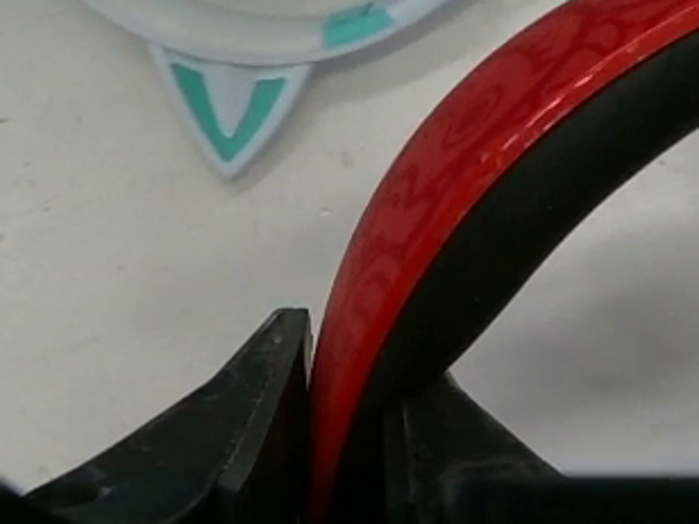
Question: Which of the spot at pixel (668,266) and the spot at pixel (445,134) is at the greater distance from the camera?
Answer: The spot at pixel (668,266).

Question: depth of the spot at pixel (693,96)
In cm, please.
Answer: 9.4cm.

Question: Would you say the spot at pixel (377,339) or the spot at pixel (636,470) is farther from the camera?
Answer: The spot at pixel (636,470).

